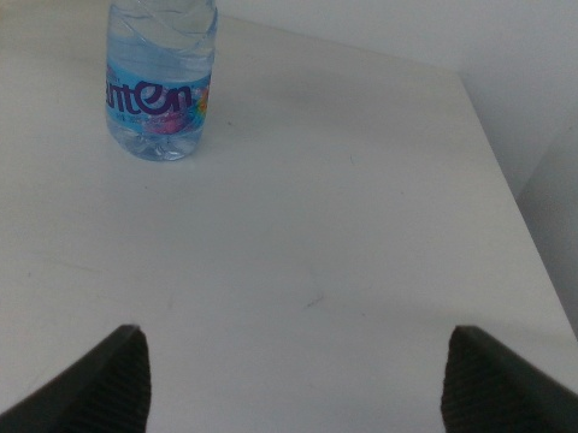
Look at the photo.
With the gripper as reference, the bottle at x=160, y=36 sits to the left.
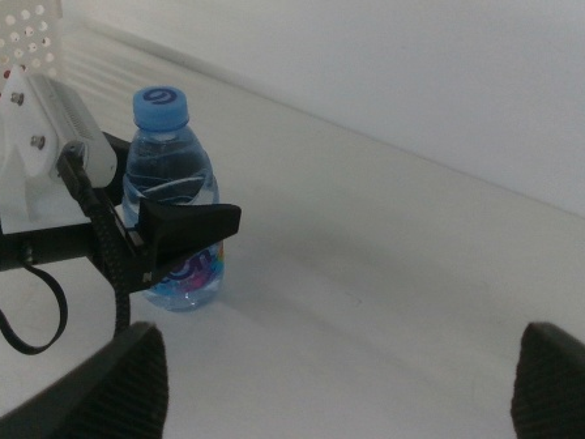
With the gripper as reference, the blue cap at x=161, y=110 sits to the left.
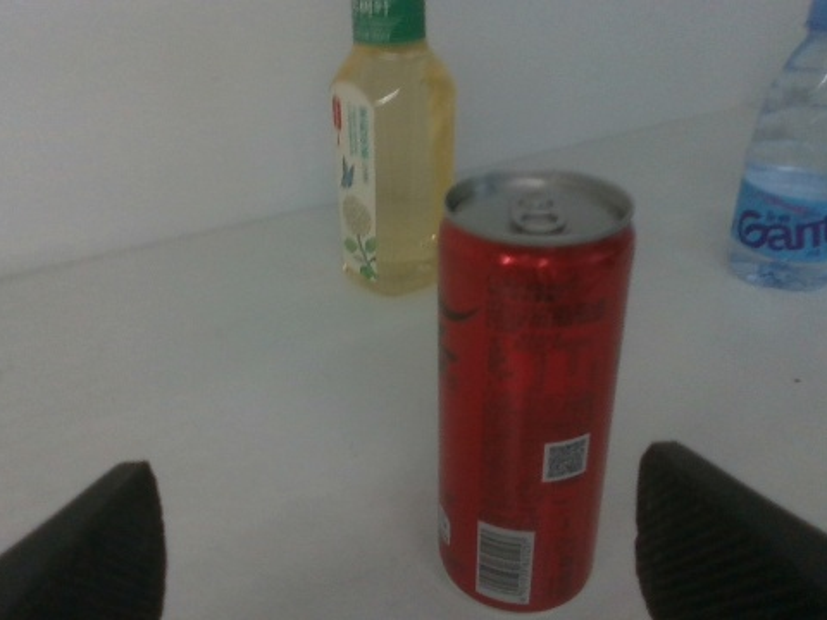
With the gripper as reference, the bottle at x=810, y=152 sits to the right.
